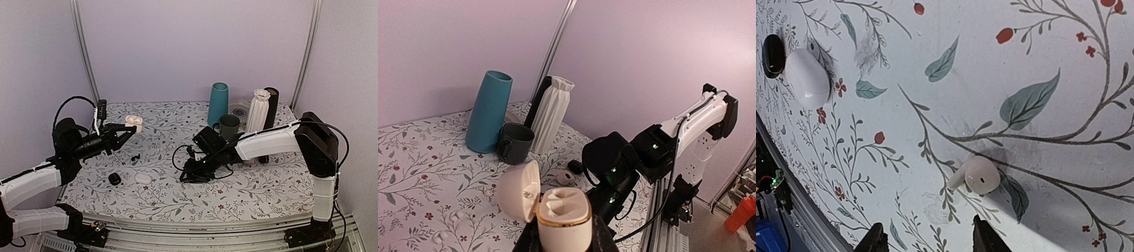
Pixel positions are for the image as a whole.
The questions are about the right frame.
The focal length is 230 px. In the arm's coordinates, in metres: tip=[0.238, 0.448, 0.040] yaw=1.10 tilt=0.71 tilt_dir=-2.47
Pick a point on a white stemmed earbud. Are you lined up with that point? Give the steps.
White stemmed earbud: at (977, 174)
Spot straight below the gripper: (964, 202)
Gap right in the image: about 0.011 m
Gap up in the image: about 0.024 m
Image right, in the arm's axes = (cos(yaw), sin(yaw)) = (cos(1.10), sin(1.10)) = (0.454, 0.891)
Image up, in the arm's axes = (-sin(yaw), cos(yaw)) = (-0.891, 0.454)
Move = gap right * image right + gap up * image up = 0.011 * (0.454, 0.891) + 0.024 * (-0.891, 0.454) = (-0.016, 0.021) m
Target = tip + move = (0.238, 0.448) + (-0.016, 0.021) = (0.222, 0.469) m
Length of the move = sqrt((-0.016)^2 + 0.021^2) = 0.026 m
Lined up (within 0.02 m)? 0.026 >= 0.02, so no
